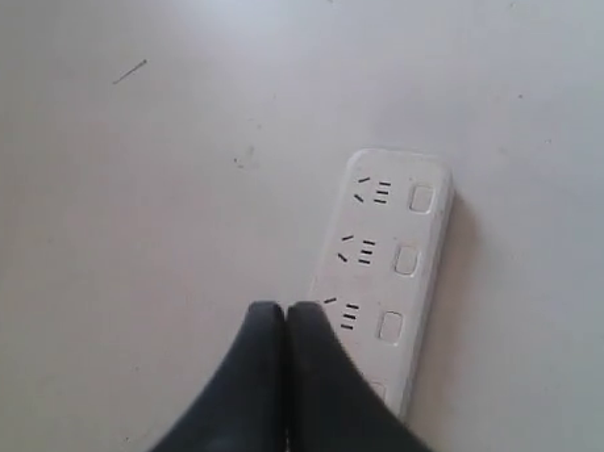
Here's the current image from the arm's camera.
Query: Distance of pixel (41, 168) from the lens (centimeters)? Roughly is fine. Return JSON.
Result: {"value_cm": 55}
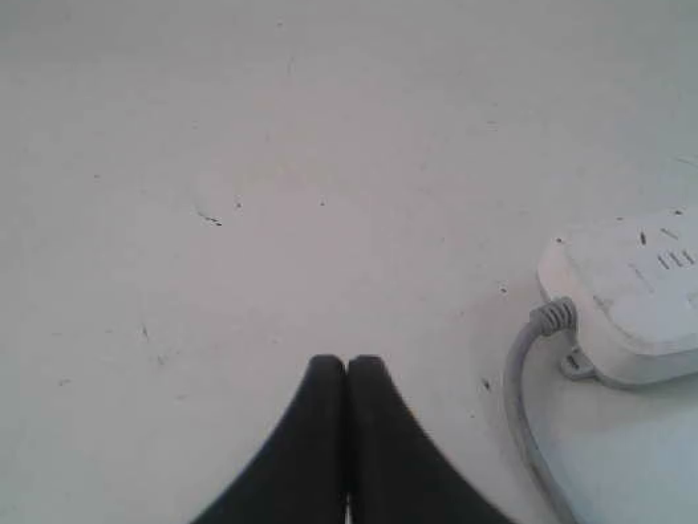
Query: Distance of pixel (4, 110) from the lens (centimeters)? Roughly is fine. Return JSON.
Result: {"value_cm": 36}
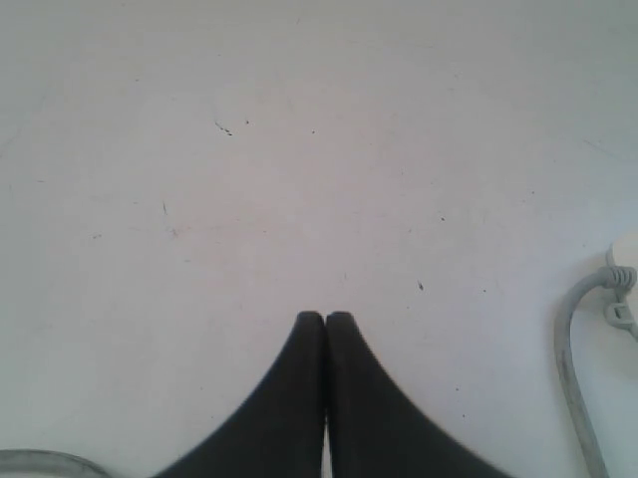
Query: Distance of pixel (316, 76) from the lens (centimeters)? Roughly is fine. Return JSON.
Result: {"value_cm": 35}
